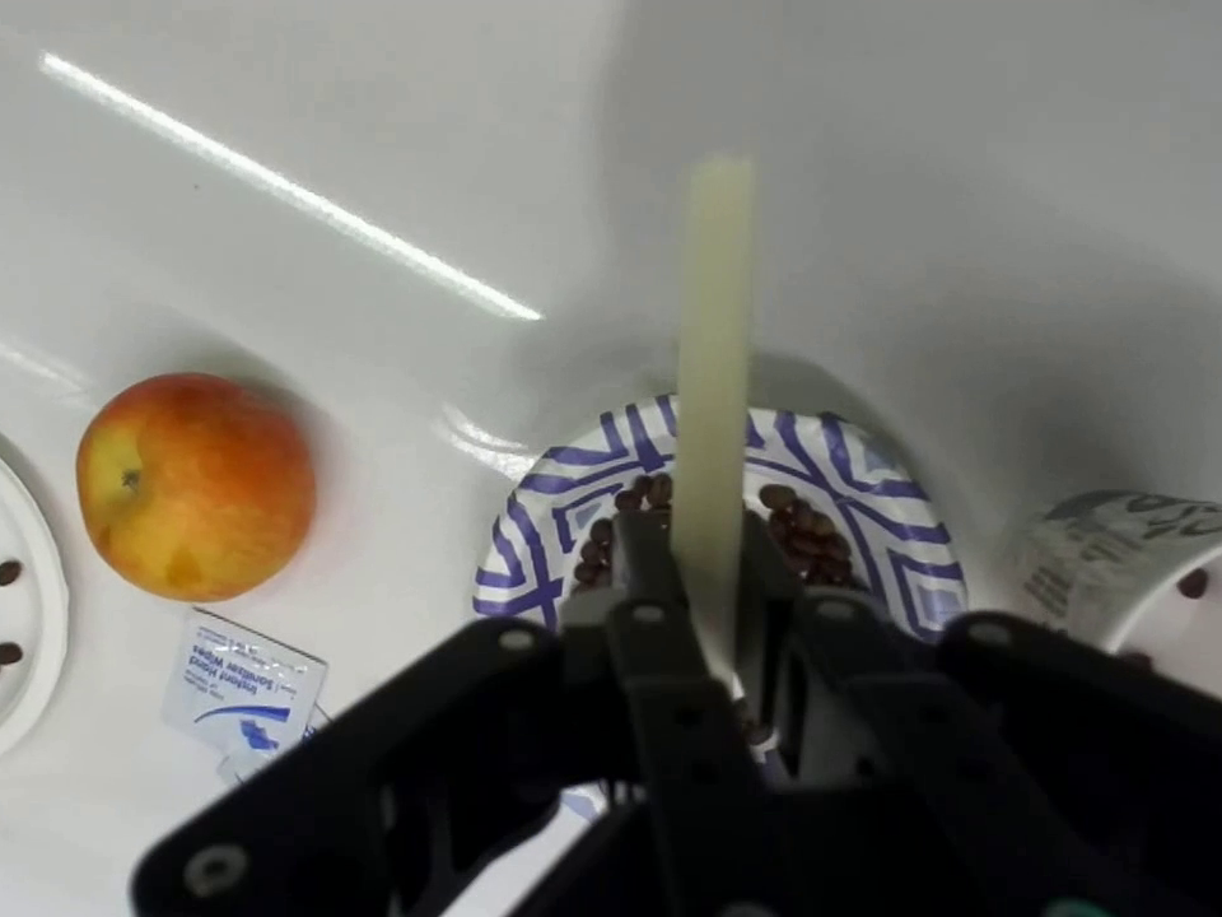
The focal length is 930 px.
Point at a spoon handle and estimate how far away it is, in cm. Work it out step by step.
Position in the image: (717, 344)
Edge pixels: (677, 411), (747, 414)
Size in pixels = sqrt((747 - 677)^2 + (414 - 411)^2) = 70 px
Real size ≈ 1.2 cm
Depth = focal length * real size / size in pixels = 930 * 1.2 / 70 = 15.9 cm
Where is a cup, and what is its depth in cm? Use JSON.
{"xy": [1085, 567], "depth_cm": 23.4}
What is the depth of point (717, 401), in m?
0.16
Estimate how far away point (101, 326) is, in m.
0.35
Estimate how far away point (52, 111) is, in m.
0.35
